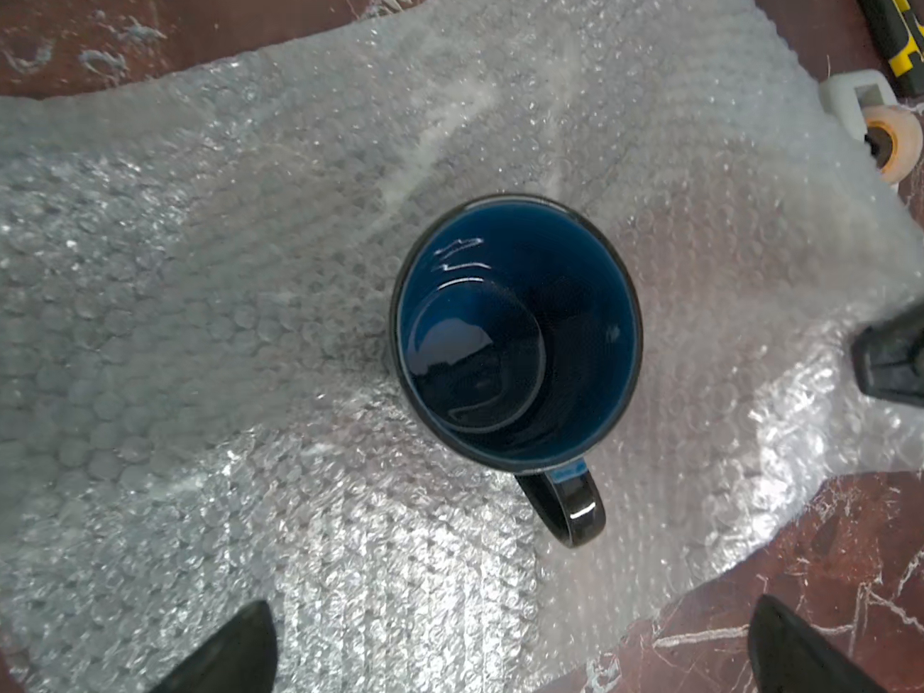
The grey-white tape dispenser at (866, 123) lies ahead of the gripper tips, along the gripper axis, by 25 centimeters.
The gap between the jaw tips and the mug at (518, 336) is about 16 centimeters.
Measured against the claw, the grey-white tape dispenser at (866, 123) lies right.
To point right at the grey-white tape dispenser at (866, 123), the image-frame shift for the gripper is up.
